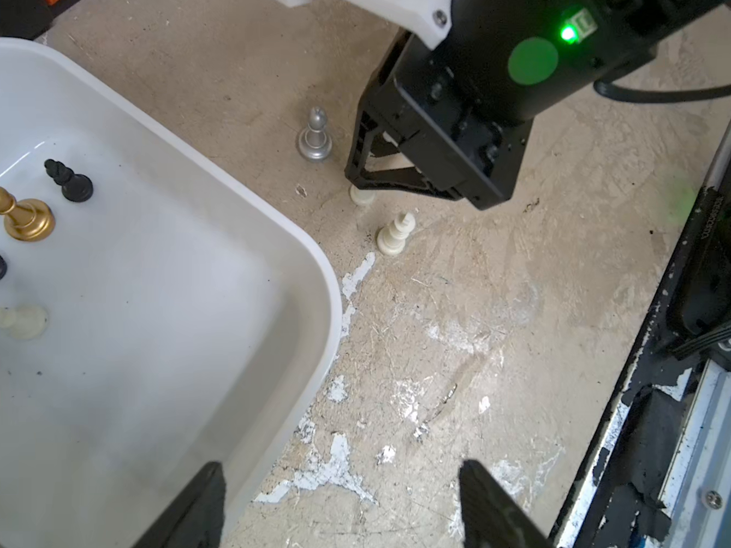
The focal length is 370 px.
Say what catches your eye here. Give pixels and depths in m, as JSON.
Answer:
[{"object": "silver pawn", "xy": [314, 137], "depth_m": 0.252}, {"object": "table", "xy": [451, 322], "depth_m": 0.254}]

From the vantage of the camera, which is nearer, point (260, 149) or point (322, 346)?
point (322, 346)

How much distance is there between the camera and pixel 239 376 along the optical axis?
21.8 centimetres

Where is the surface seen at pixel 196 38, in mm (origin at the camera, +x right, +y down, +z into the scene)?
(-130, -168, 274)

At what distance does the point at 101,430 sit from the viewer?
19.7 centimetres

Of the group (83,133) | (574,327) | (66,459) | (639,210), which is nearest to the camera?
(66,459)

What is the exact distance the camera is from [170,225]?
0.764 feet

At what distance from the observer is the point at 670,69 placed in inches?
13.99

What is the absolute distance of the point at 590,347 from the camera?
269 mm

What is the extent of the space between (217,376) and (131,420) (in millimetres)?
50

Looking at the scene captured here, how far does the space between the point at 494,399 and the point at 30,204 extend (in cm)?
30.8

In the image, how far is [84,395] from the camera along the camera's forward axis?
20.0cm

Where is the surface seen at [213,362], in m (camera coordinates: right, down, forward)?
(-0.093, 0.050, 0.217)

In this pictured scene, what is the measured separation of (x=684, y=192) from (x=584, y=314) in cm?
14.8

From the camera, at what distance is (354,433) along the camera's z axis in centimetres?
22.5

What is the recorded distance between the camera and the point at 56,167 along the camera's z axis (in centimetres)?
19.9

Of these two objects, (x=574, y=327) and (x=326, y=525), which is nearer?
(x=326, y=525)

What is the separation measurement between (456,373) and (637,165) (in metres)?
0.23
